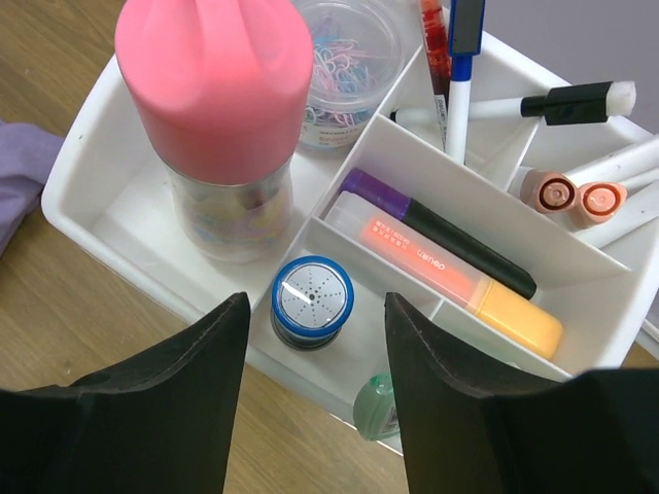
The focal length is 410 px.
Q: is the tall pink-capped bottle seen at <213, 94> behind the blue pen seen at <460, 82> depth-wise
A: No.
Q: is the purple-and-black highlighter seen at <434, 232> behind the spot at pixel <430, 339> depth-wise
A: Yes.
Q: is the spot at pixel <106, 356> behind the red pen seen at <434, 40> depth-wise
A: Yes.
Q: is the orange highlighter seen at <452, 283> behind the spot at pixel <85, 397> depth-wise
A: Yes.
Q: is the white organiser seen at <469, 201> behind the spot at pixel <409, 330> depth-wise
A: Yes.
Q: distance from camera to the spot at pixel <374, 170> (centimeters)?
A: 19.4 cm.
